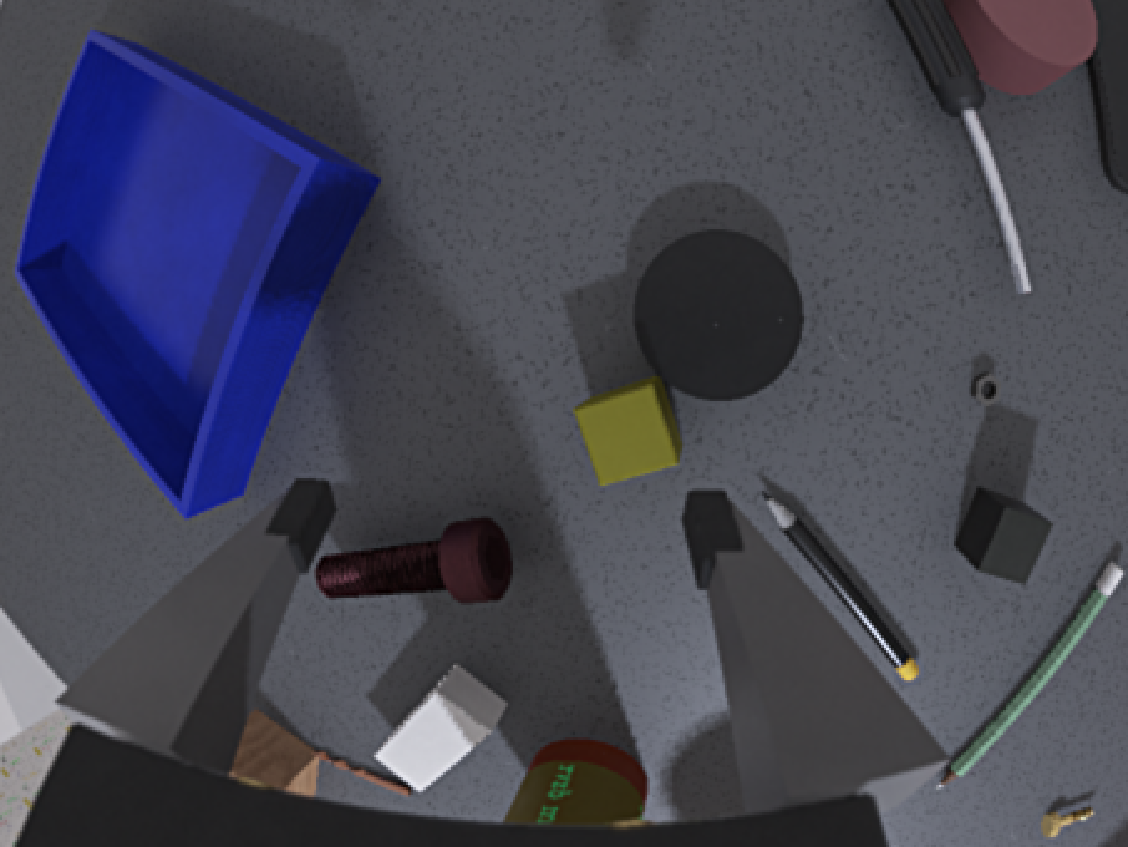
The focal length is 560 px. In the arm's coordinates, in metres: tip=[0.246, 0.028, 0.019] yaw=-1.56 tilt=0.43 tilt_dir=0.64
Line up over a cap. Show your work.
Cap: pixel (718, 315)
Going straight down, the gripper lands at: (583, 431)
Gap right in the picture ≈ 0.038 m
Gap up in the picture ≈ 0.036 m
Picture right, in the arm's axes = (cos(yaw), sin(yaw)) = (cos(-1.56), sin(-1.56)) = (0.011, -1.000)
Picture up, in the arm's axes = (-sin(yaw), cos(yaw)) = (1.000, 0.011)
Move = gap right · picture right + gap up · picture up = 0.038 · (0.011, -1.000) + 0.036 · (1.000, 0.011) = (0.036, -0.038) m
New position = tip + move = (0.246, 0.028) + (0.036, -0.038) = (0.282, -0.010) m
Distance to move = √(0.036² + (-0.038)²) = 0.052 m
Already lined up (within 0.02 m)? 0.052 ≥ 0.02, so no
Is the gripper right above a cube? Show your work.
Cube: pixel (628, 432)
Going straight down, the gripper lands at: (583, 431)
Gap right in the picture ≈ 0.014 m
Gap up in the picture ≈ 0.001 m
Picture right, in the arm's axes = (cos(yaw), sin(yaw)) = (cos(-1.56), sin(-1.56)) = (0.011, -1.000)
Picture up, in the arm's axes = (-sin(yaw), cos(yaw)) = (1.000, 0.011)
Move = gap right · picture right + gap up · picture up = 0.014 · (0.011, -1.000) + 0.001 · (1.000, 0.011) = (0.001, -0.014) m
New position = tip + move = (0.246, 0.028) + (0.001, -0.014) = (0.247, 0.014) m
Distance to move = √(0.001² + (-0.014)²) = 0.014 m
Lined up (within 0.02 m)? 0.014 < 0.02, so yes
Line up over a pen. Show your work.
Pen: pixel (842, 589)
Going straight down, the gripper lands at: (583, 431)
Gap right in the picture ≈ 0.090 m
Gap up in the picture ≈ -0.054 m
Picture right, in the arm's axes = (cos(yaw), sin(yaw)) = (cos(-1.56), sin(-1.56)) = (0.011, -1.000)
Picture up, in the arm's axes = (-sin(yaw), cos(yaw)) = (1.000, 0.011)
Move = gap right · picture right + gap up · picture up = 0.090 · (0.011, -1.000) + (-0.054) · (1.000, 0.011) = (-0.053, -0.091) m
New position = tip + move = (0.246, 0.028) + (-0.053, -0.091) = (0.193, -0.063) m
Distance to move = √((-0.053)² + (-0.091)²) = 0.105 m
Already lined up (within 0.02 m)? 0.105 ≥ 0.02, so no
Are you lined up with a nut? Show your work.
Nut: pixel (992, 389)
Going straight down, the gripper lands at: (583, 431)
Gap right in the picture ≈ 0.137 m
Gap up in the picture ≈ 0.019 m
Picture right, in the arm's axes = (cos(yaw), sin(yaw)) = (cos(-1.56), sin(-1.56)) = (0.011, -1.000)
Picture up, in the arm's axes = (-sin(yaw), cos(yaw)) = (1.000, 0.011)
Move = gap right · picture right + gap up · picture up = 0.137 · (0.011, -1.000) + 0.019 · (1.000, 0.011) = (0.021, -0.137) m
New position = tip + move = (0.246, 0.028) + (0.021, -0.137) = (0.267, -0.109) m
Distance to move = √(0.021² + (-0.137)²) = 0.139 m
Lined up (within 0.02 m)? 0.139 ≥ 0.02, so no
